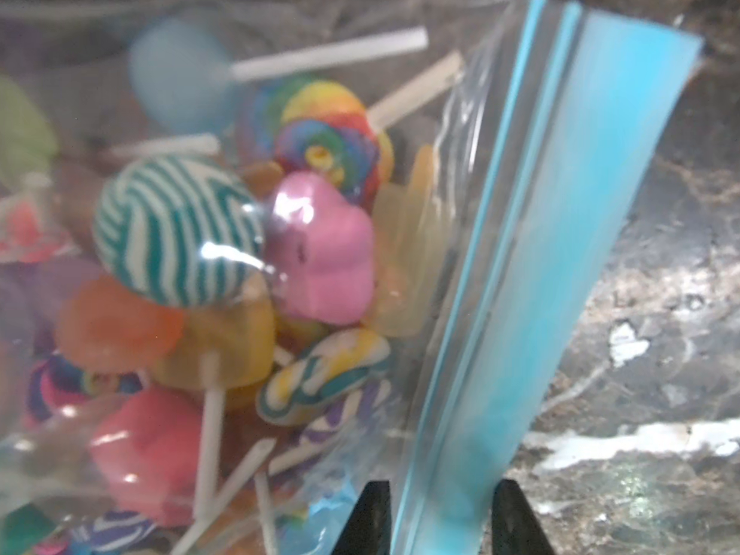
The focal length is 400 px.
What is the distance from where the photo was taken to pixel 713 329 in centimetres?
7.5

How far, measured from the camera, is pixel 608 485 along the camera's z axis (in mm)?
96

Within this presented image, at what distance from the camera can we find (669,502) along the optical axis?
94mm

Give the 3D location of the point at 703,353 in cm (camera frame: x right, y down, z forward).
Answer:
(7.4, 1.6, 7.8)

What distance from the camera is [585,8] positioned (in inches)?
2.42

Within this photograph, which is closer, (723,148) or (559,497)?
(723,148)

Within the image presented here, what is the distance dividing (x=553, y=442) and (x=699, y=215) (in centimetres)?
5.9

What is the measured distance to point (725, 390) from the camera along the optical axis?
80mm

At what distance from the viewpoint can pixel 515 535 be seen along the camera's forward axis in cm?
7.2

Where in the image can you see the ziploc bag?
(450, 215)

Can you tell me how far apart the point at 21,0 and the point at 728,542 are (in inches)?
7.70

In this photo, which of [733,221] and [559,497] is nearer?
[733,221]

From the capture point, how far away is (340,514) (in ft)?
0.301

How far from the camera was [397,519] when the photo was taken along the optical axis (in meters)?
0.106

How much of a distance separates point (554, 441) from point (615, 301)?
3.8 centimetres

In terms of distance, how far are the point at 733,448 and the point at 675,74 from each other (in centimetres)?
8.4

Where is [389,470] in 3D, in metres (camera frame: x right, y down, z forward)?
(0.005, 0.043, 0.097)
